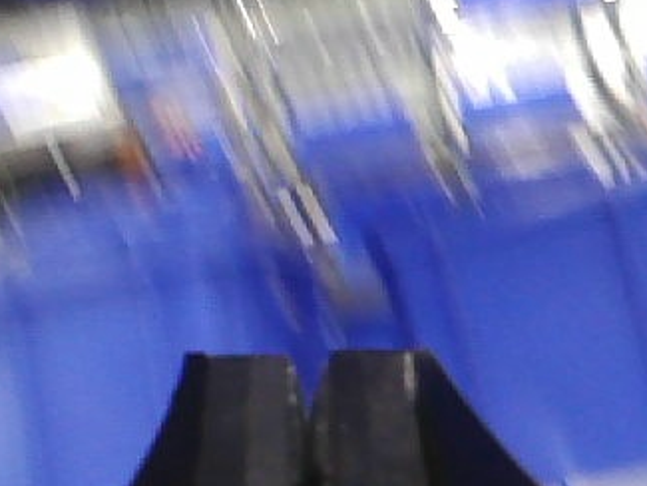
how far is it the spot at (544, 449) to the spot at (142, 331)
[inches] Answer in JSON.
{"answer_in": 9.4}
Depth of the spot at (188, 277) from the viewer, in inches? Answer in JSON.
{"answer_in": 17.1}
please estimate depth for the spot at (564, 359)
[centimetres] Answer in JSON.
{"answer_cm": 54.9}
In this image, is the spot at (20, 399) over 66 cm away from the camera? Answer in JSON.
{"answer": false}
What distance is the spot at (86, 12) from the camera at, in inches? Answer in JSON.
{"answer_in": 36.9}
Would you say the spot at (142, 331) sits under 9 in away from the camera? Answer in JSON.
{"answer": false}
